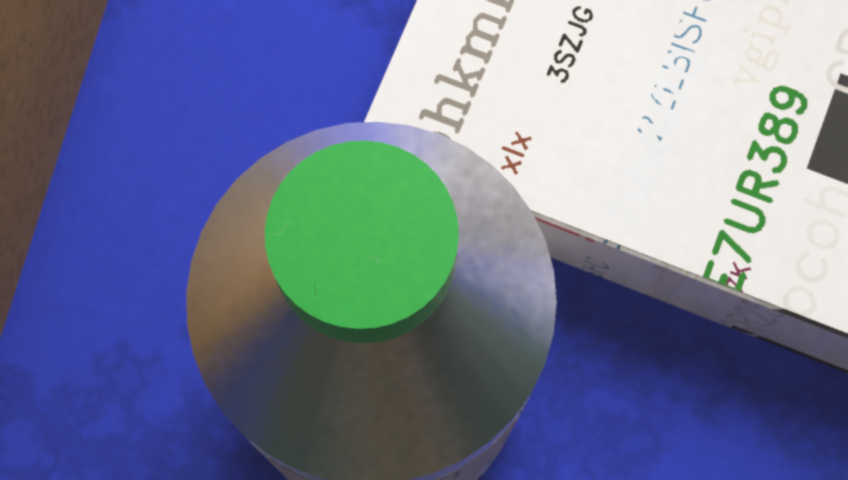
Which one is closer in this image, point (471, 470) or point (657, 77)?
point (471, 470)

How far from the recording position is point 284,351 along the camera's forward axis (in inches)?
9.81

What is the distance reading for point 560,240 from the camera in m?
0.37

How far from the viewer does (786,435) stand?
1.246 ft

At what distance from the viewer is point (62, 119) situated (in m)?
0.39

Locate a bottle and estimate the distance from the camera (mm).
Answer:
(372,305), 224 mm

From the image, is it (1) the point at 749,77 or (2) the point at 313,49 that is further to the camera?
(2) the point at 313,49

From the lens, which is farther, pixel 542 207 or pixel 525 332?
pixel 542 207

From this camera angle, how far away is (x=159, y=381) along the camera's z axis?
1.255 feet

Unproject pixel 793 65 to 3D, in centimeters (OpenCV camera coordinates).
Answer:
(9.3, -4.4, 36.9)

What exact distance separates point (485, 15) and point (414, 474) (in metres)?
0.15

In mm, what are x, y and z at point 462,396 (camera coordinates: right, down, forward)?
(7, 27, 257)

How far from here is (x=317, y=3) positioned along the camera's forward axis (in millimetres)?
408

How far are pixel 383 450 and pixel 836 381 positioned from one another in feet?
0.56

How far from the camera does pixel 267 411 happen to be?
26.0cm

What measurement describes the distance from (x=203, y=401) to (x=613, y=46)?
13.9 cm

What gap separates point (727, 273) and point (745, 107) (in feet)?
0.14

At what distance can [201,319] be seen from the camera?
26.8 cm
